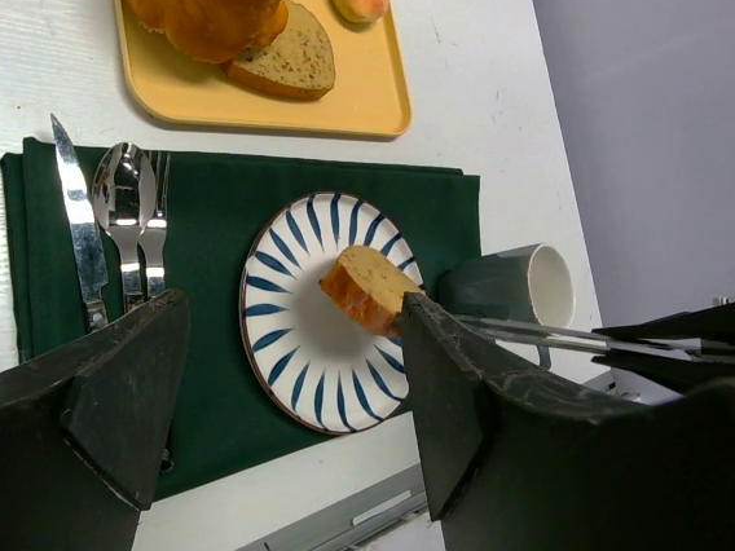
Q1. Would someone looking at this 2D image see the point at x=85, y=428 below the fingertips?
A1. yes

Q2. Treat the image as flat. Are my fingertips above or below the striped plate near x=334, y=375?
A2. above

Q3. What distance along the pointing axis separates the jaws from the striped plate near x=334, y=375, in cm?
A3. 10.2

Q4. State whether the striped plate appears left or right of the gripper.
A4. right

